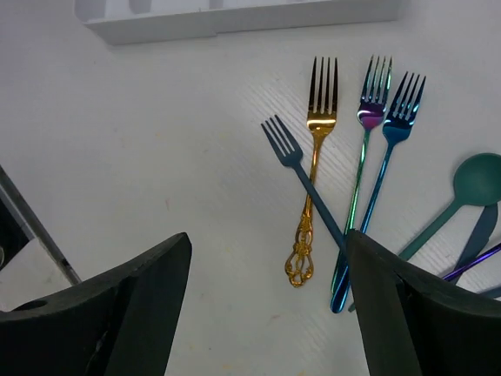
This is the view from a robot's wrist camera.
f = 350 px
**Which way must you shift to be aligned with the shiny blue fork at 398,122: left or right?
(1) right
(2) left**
(1)

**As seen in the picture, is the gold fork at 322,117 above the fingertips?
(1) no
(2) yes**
(2)

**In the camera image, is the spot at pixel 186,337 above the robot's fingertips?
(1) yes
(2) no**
(2)

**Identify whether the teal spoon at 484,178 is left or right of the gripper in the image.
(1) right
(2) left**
(1)

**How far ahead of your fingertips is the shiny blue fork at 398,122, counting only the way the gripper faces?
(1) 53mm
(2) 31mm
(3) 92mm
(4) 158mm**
(4)

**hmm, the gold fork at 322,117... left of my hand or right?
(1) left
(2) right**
(2)

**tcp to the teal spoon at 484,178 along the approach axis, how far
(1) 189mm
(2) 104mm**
(2)

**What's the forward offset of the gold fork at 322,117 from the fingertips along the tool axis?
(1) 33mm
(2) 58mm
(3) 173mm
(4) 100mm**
(3)

